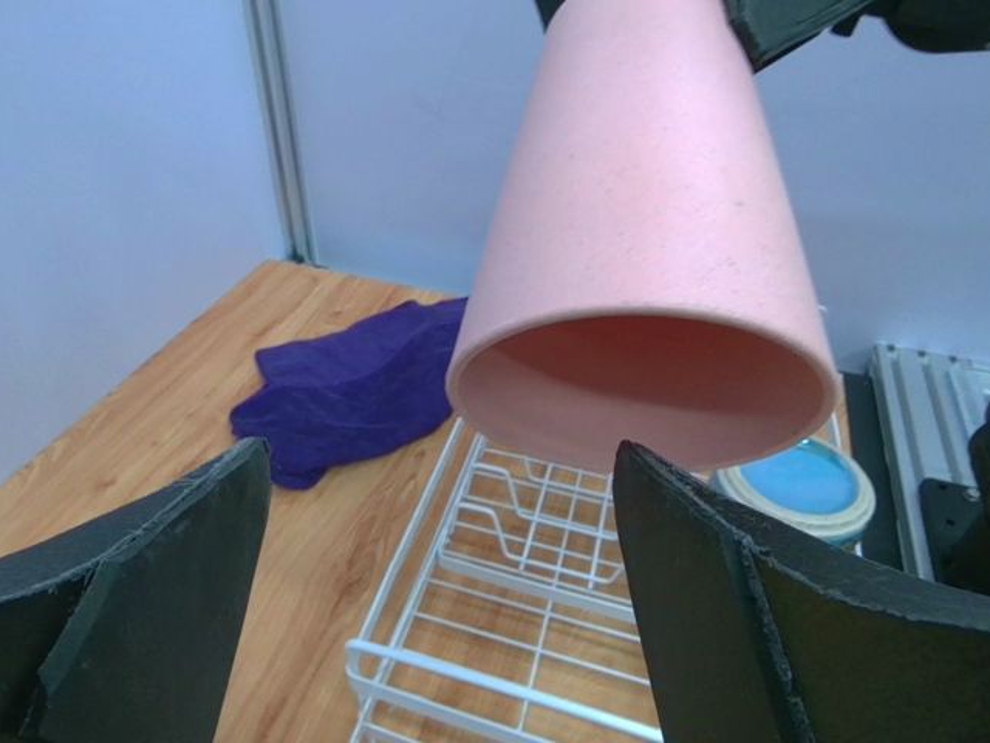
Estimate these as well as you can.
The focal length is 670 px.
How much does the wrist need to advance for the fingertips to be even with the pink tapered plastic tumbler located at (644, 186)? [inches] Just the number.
1.5
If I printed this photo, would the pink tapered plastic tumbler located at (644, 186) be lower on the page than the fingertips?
no
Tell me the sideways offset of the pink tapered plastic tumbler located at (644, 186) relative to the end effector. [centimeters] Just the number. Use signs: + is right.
4.3
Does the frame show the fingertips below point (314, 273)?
yes
